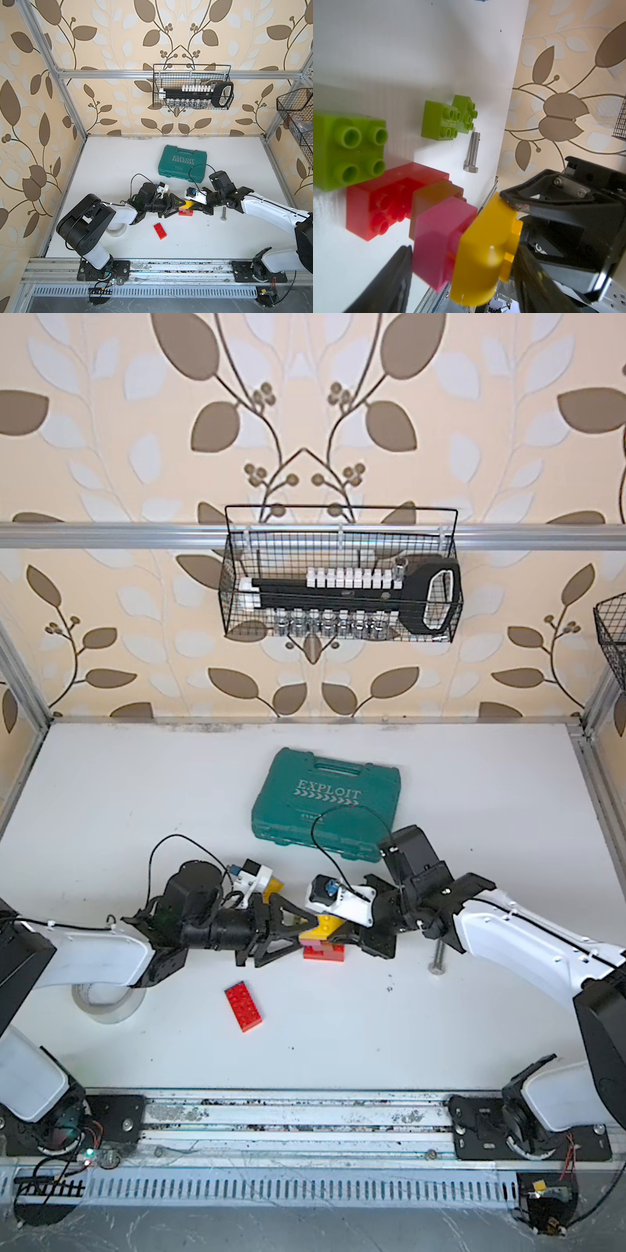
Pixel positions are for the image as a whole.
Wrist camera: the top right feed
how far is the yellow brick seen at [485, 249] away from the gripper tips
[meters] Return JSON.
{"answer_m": 0.023}
